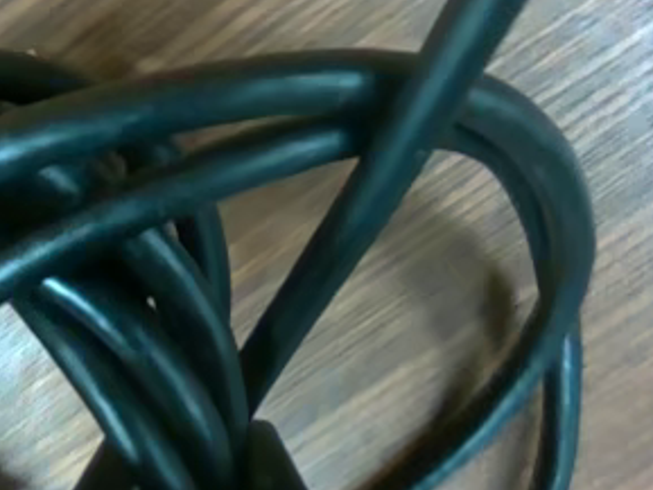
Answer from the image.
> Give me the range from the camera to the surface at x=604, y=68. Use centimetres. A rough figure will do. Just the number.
12
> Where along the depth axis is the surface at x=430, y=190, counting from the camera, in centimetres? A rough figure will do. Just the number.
12
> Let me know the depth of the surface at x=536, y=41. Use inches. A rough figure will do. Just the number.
4
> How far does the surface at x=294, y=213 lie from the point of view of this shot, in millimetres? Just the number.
112
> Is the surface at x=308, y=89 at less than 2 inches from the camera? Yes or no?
no
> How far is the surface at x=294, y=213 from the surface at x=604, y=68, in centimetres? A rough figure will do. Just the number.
5
